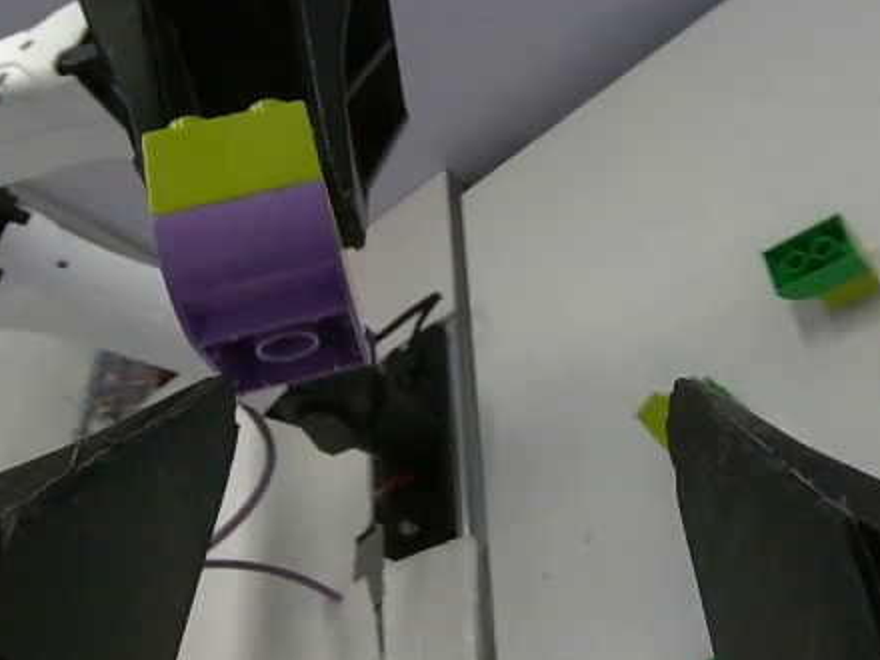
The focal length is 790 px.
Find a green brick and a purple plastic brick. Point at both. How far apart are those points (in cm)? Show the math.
Green brick: at (203, 161), depth ≈ 14.7 cm
Purple plastic brick: at (255, 275), depth ≈ 14.3 cm
Gap in the image plane ≈ 2.4 cm
Depth gap = 14.7 − 14.3 = 0.4 cm
Distance = √(gap in the image plane² + depth gap²) = √(2.4² + 0.4²) = 2.4 cm
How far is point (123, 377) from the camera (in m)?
2.294
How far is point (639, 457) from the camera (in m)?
0.498
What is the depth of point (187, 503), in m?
0.124
